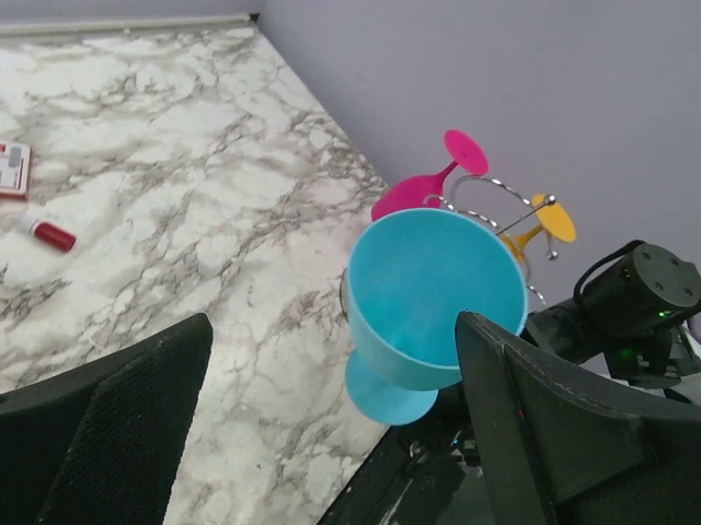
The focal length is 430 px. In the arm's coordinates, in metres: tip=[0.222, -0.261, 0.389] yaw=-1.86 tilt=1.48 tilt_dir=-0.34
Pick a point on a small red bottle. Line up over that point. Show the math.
Small red bottle: pixel (47, 232)
Going straight down, the gripper lands at: (143, 472)
Offset right in the picture ≈ -0.155 m
Offset up in the picture ≈ 0.218 m
Picture right, in the arm's axes = (cos(yaw), sin(yaw)) = (cos(-1.86), sin(-1.86)) = (-0.285, -0.958)
Picture up, in the arm's axes = (-sin(yaw), cos(yaw)) = (0.958, -0.285)
Move = offset right × picture right + offset up × picture up = -0.155 × (-0.285, -0.958) + 0.218 × (0.958, -0.285) = (0.253, 0.086) m
Target = tip + move = (0.222, -0.261) + (0.253, 0.086) = (0.475, -0.175) m
Distance to move = √(0.253² + 0.086²) = 0.267 m
Lined up before moving (within 0.02 m)? 0.267 ≥ 0.02, so no
